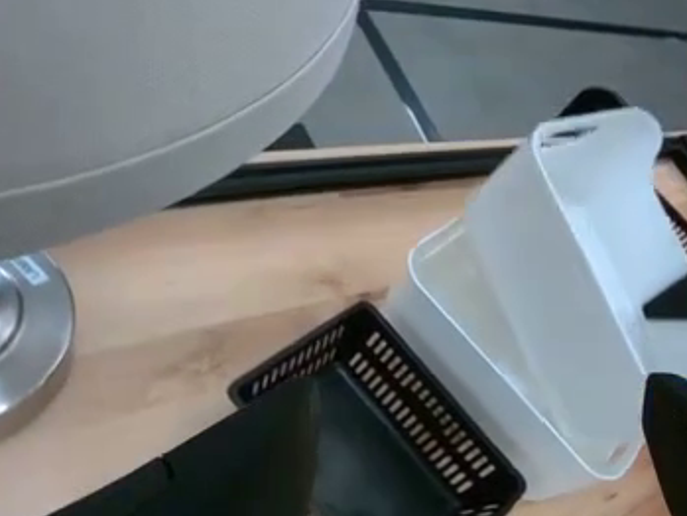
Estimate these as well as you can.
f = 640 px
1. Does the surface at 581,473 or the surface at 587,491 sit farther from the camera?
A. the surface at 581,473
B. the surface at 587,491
B
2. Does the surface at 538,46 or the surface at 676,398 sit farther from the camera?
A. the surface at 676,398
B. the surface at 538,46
B
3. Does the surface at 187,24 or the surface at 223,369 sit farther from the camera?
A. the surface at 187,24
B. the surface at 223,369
B
